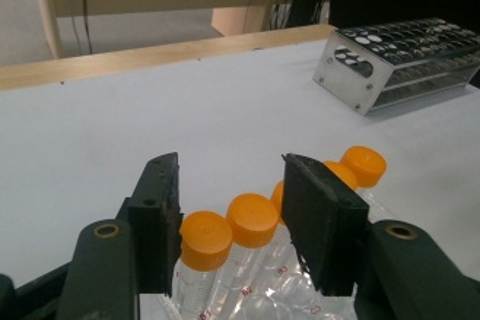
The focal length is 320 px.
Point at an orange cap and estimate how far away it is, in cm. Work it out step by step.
Pixel: (204, 227)
Opposite edges: (205, 211), (205, 271)
Span in the image = 271 − 211 = 60 px
Physical span ≈ 2.3 cm
Depth = focal length × physical span / span in the image = 320 × 2.3 / 60 = 12.3 cm
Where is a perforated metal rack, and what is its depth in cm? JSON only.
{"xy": [394, 62], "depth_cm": 37.1}
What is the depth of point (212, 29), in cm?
232.9
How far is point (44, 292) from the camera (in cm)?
6.7
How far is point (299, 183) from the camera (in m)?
0.098
